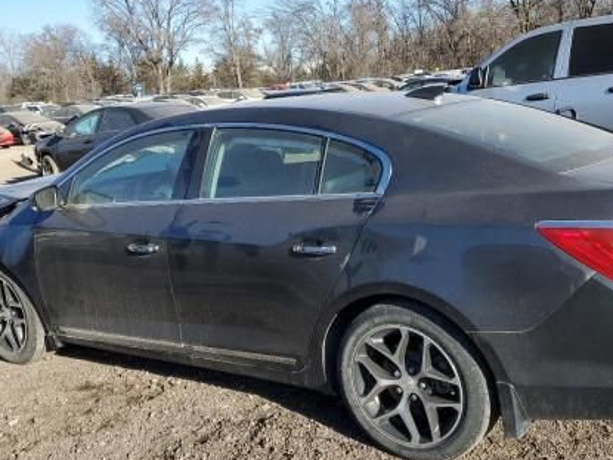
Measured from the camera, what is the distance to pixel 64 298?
14.4ft

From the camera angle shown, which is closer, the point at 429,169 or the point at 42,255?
the point at 429,169

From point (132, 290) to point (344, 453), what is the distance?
1491mm

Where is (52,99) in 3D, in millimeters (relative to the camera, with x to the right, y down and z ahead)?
(-27233, -13897, 80031)

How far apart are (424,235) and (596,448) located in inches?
48.1

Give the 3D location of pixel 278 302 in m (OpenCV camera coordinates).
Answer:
(-0.13, 0.33, 3.36)

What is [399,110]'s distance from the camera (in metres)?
3.45

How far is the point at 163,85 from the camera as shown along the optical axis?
76.5m

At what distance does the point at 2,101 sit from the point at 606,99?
83091 millimetres

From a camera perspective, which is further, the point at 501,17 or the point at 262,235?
the point at 501,17

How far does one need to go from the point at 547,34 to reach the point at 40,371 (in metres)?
6.40

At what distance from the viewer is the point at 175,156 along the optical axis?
156 inches

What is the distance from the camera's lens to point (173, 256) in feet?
12.2

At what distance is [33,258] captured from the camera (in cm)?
452

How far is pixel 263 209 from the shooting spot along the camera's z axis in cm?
346

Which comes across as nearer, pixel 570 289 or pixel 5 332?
pixel 570 289

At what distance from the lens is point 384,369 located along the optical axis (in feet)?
10.3

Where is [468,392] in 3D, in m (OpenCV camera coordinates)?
(0.65, 0.65, 2.90)

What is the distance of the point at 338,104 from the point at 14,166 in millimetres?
16292

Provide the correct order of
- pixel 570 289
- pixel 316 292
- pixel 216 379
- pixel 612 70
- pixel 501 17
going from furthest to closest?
pixel 501 17 > pixel 612 70 > pixel 216 379 > pixel 316 292 > pixel 570 289

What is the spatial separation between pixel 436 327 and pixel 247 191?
120 centimetres

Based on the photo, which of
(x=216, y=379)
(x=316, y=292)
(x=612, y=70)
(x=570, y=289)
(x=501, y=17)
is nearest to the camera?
(x=570, y=289)

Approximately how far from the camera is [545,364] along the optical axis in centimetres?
271
